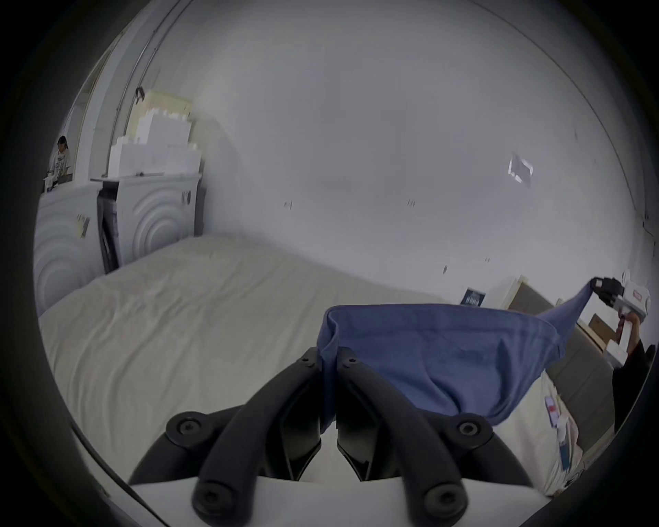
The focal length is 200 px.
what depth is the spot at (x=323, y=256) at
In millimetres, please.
approximately 1114 mm

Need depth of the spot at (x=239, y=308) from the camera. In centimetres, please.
approximately 55.9 cm

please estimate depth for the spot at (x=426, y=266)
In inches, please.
approximately 40.7 in

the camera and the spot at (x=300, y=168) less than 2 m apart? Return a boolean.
true

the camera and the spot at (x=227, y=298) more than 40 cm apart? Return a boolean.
true

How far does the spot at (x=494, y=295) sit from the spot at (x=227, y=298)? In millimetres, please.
approximately 1526 mm

